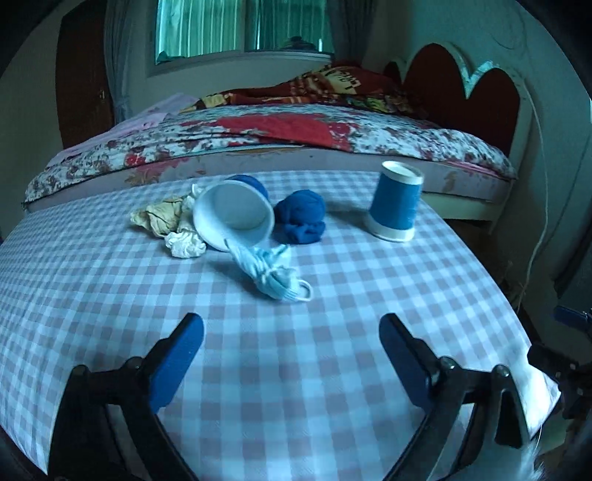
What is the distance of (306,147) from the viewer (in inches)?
18.29

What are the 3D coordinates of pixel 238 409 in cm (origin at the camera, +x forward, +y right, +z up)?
(12.4, -3.4, -10.6)

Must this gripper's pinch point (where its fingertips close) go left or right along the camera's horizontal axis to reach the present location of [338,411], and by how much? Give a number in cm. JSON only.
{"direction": "right", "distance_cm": 3.4}

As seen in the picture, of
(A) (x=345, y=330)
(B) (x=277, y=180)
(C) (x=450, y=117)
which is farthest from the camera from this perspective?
(C) (x=450, y=117)

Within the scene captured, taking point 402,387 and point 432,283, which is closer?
point 402,387

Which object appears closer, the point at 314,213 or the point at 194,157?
the point at 314,213

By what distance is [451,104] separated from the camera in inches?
30.64

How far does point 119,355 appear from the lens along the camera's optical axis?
142 mm

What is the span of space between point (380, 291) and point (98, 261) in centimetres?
34.8

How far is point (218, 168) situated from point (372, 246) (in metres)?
0.376

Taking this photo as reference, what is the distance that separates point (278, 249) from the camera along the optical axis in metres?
0.218

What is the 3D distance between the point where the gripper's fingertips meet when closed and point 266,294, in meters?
0.066

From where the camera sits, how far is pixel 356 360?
5.98 inches

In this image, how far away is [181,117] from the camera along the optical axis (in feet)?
2.352

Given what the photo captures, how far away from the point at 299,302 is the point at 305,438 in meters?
0.115

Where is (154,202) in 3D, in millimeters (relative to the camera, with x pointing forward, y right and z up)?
(341, -235, 86)

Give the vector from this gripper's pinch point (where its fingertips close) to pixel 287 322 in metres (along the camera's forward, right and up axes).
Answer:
(0.049, -0.001, -0.023)

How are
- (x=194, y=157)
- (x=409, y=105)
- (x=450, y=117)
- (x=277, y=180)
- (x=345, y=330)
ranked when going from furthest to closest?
(x=409, y=105) > (x=450, y=117) > (x=194, y=157) > (x=277, y=180) > (x=345, y=330)

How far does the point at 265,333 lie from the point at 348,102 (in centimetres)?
131.6

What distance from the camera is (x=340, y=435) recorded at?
0.109 meters

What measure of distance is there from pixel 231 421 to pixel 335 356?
9.0 centimetres

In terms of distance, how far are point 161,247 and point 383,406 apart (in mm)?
283

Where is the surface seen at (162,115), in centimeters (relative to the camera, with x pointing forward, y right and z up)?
(81.2, -60.1, 65.2)

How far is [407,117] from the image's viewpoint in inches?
38.94

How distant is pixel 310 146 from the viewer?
46.6 cm

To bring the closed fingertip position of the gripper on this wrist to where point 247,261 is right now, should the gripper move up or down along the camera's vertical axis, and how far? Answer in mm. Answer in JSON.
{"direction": "up", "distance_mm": 26}
